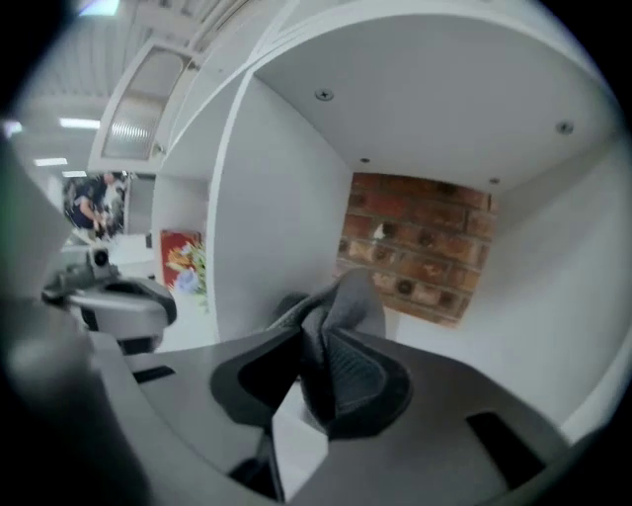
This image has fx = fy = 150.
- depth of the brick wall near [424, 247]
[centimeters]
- It's roughly 28 cm from the lens.
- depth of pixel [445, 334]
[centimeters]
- It's roughly 19 cm from the lens.
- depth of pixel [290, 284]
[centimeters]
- It's roughly 18 cm from the lens.
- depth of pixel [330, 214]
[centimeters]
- It's roughly 22 cm from the lens.
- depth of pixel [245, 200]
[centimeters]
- It's roughly 10 cm from the lens.
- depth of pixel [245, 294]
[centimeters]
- It's roughly 12 cm from the lens.
